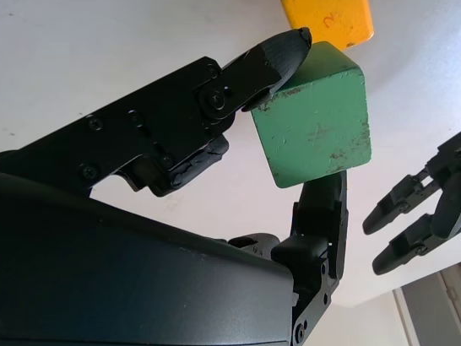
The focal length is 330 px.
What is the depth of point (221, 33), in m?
0.306
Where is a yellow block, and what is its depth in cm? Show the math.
Location: (327, 11)
Edges: (288, 17), (371, 17)
Size in pixels = 371 - 288 = 83 px
Physical size: about 5.2 cm
Distance from the camera = focal length * physical size / size in pixels = 330 * 5.2 / 83 = 20.7 cm
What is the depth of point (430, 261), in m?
0.732
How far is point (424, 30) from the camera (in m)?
0.308
